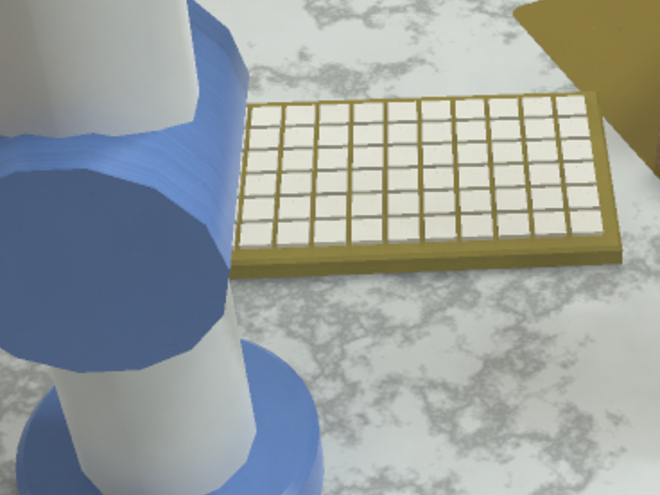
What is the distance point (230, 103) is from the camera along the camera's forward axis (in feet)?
1.95

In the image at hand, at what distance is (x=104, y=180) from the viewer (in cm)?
52.1

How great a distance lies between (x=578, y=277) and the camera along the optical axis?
799 mm

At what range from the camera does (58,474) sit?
69.1cm

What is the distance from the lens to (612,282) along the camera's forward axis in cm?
79.4
